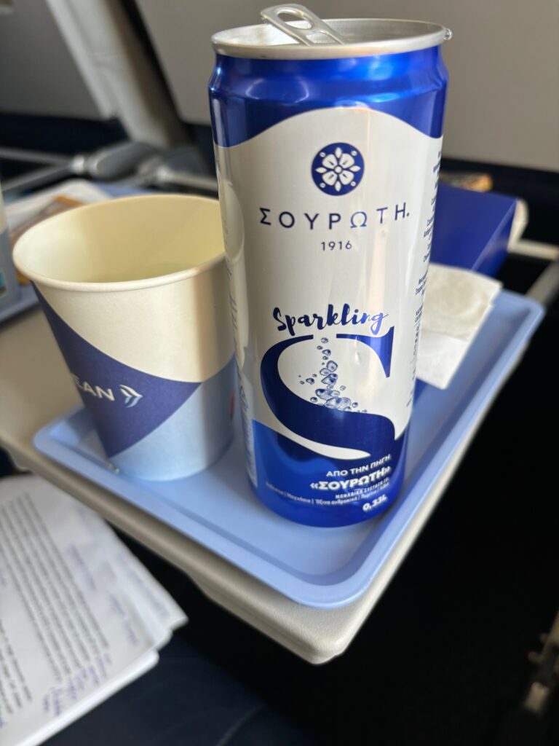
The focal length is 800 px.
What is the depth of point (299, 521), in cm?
25.6
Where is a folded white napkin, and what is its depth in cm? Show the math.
Pixel: (451, 319)
Edge pixels: (430, 383), (467, 270)
Apparent size = sqrt((467 - 430)**2 + (383 - 270)**2) = 119 px
True size ~ 4.6 cm
Depth = focal length * true size / apparent size = 800 * 4.6 / 119 = 30.9 cm
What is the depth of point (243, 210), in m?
0.200
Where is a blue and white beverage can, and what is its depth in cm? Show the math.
Pixel: (329, 253)
Edge pixels: (324, 522), (332, 22)
Apparent size = sqrt((332 - 324)**2 + (522 - 22)**2) = 500 px
True size ~ 12.7 cm
Depth = focal length * true size / apparent size = 800 * 12.7 / 500 = 20.3 cm
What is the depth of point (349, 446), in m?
0.232
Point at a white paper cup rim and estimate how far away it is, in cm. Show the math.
Pixel: (109, 283)
Edge pixels: (13, 259), (223, 250)
Apparent size = sqrt((223 - 13)**2 + (259 - 250)**2) = 210 px
True size ~ 6.0 cm
Depth = focal length * true size / apparent size = 800 * 6.0 / 210 = 22.9 cm
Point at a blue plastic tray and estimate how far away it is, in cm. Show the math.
Pixel: (287, 541)
Edge pixels: (168, 523), (541, 314)
Apparent size = sqrt((541 - 168)**2 + (523 - 314)**2) = 428 px
True size ~ 14.4 cm
Depth = focal length * true size / apparent size = 800 * 14.4 / 428 = 26.9 cm
